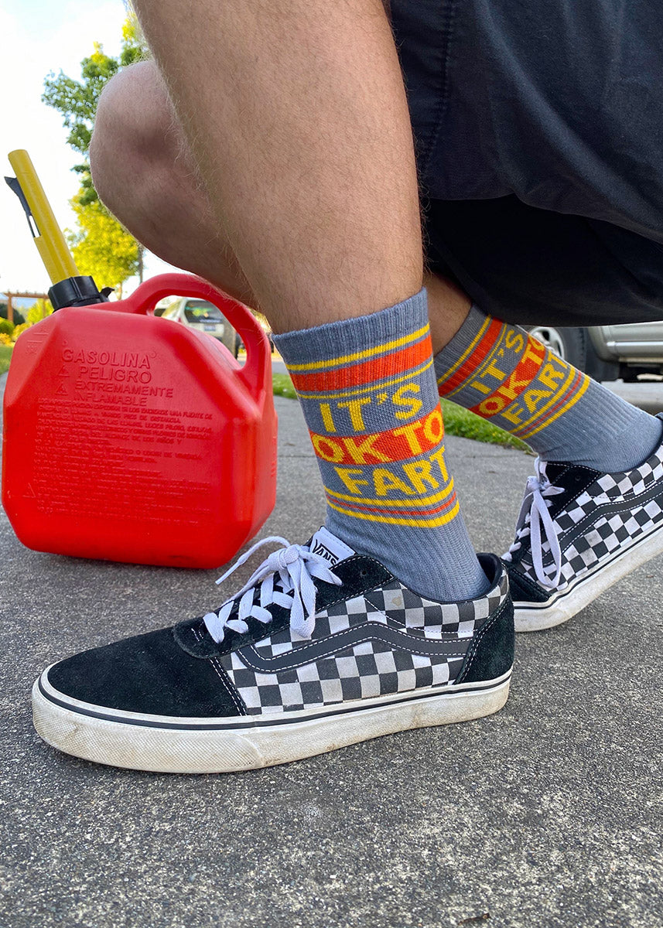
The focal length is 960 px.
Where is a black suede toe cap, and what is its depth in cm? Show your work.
Location: (147, 678)
Endpoints: (52, 667), (234, 690)
Span in pixels = sqrt((234 - 52)^2 + (690 - 667)^2) = 183 px
True span ≈ 10.9 cm
Distance = focal length * true span / span in pixels = 960 * 10.9 / 183 = 57.2 cm
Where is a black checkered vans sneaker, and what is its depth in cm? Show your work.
Location: (285, 669)
Endpoints: (36, 718), (511, 625)
Span in pixels = sqrt((511 - 36)^2 + (718 - 625)^2) = 484 px
True span ≈ 29.8 cm
Distance = focal length * true span / span in pixels = 960 * 29.8 / 484 = 59.1 cm
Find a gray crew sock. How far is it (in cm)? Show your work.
Location: (385, 446)
Endpoints: (343, 321), (435, 599)
Span in pixels = sqrt((435 - 343)^2 + (599 - 321)^2) = 293 px
True span ≈ 17.5 cm
Distance = focal length * true span / span in pixels = 960 * 17.5 / 293 = 57.3 cm
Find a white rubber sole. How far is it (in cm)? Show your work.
Location: (244, 733)
Endpoints: (47, 741), (500, 707)
Span in pixels = sqrt((500 - 47)^2 + (741 - 707)^2) = 454 px
True span ≈ 26.6 cm
Distance = focal length * true span / span in pixels = 960 * 26.6 / 454 = 56.2 cm
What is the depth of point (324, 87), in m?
0.500
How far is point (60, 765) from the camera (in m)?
0.560
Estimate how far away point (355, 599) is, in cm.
60.0
